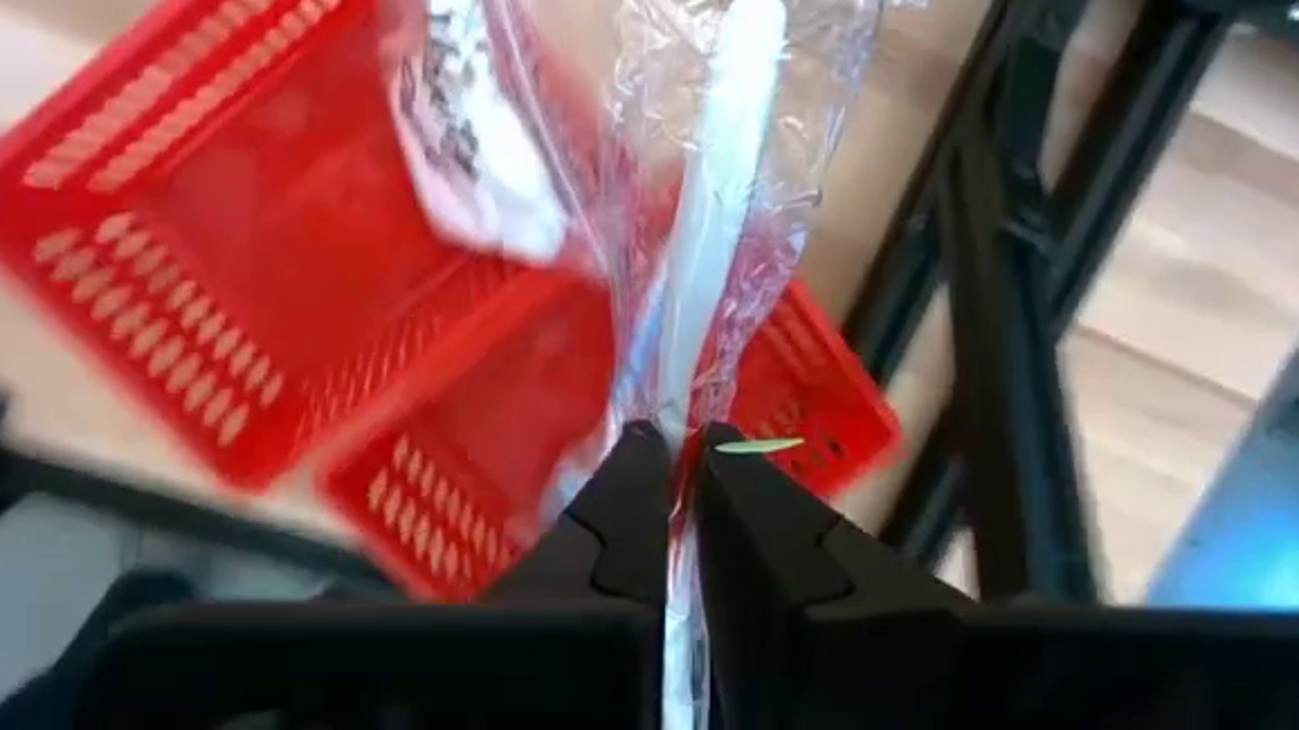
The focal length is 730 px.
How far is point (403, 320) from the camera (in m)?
0.25
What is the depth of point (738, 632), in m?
0.08
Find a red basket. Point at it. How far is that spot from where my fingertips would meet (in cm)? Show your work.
Where the fingertips would meet: at (681, 452), depth ≈ 10.9 cm
Red basket: at (189, 203), depth ≈ 24.2 cm
Forward = object depth - fingertip depth = 24.2 - 10.9 = 13.3 cm
Right of the fingertips ≈ -15.1 cm
Down from the fingertips ≈ -6.0 cm
Straight-line distance = √(forward² + right² + down²) = √(13.3² + (-15.1)² + (-6.0)²) = 21.0 cm
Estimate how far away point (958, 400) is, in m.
0.20
